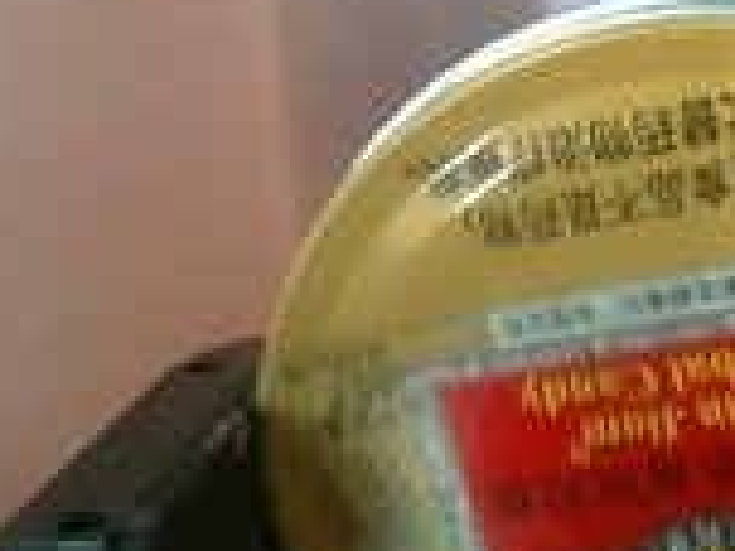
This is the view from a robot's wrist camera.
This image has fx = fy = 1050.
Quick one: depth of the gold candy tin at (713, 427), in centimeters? 7.3
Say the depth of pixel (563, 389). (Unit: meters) 0.076
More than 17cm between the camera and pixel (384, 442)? no
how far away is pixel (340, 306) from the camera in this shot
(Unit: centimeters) 7.9
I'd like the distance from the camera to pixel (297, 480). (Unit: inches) 3.3
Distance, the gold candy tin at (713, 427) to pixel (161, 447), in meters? 0.040
